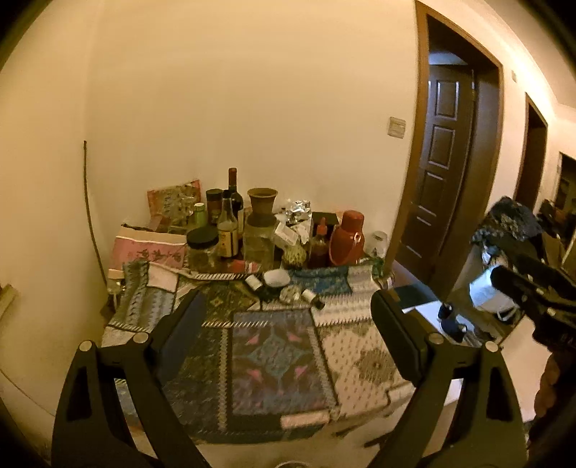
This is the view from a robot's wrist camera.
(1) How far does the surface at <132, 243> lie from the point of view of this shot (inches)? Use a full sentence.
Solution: The surface at <132, 243> is at a depth of 22.2 inches.
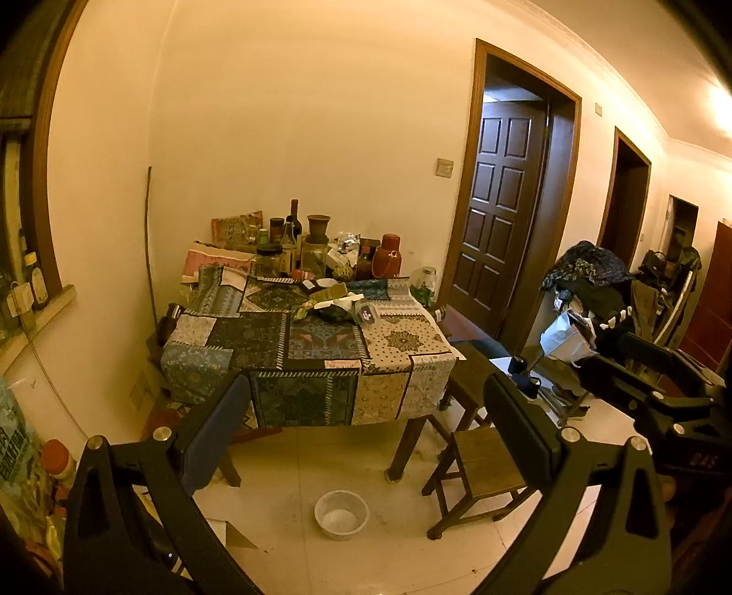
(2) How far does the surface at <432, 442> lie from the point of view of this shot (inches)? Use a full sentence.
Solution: The surface at <432, 442> is at a depth of 48.5 inches.
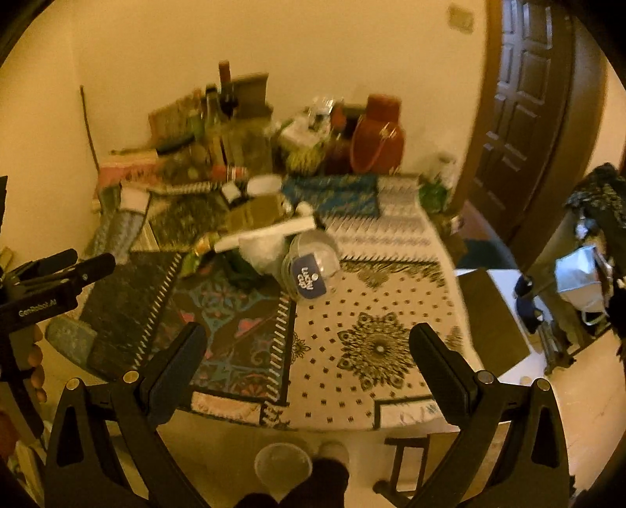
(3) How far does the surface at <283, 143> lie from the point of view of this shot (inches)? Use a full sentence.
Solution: The surface at <283, 143> is at a depth of 21.3 inches.
